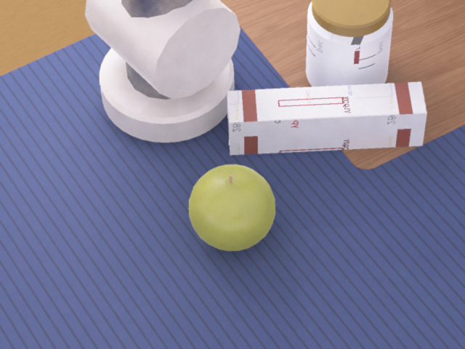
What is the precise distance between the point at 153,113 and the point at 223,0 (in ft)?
0.65

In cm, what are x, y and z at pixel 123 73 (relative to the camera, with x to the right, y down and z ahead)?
(-10.4, -9.7, 127.8)

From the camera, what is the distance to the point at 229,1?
54.56 inches

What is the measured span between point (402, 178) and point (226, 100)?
18.2cm

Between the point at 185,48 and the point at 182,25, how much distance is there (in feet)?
0.10

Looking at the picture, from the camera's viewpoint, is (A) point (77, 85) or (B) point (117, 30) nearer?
(B) point (117, 30)

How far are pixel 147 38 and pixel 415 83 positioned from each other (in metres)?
0.26

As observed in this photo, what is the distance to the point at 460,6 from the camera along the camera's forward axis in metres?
1.37

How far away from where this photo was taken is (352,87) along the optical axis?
4.075 ft

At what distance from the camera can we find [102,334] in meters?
1.14

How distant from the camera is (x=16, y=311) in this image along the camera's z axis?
3.783 feet

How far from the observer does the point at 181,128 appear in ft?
4.10

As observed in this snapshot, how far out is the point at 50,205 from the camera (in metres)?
1.23

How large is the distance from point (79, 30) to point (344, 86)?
2.375 feet

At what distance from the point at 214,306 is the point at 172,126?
0.619 feet

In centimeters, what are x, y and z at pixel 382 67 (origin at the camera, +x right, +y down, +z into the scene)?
(14.3, -10.2, 127.3)

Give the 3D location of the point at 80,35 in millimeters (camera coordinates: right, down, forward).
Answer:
(-215, -196, 1891)

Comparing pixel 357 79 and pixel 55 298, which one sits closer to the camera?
pixel 55 298

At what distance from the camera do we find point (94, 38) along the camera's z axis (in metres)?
1.36

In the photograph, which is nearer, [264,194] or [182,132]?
[264,194]

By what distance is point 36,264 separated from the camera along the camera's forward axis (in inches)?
46.60
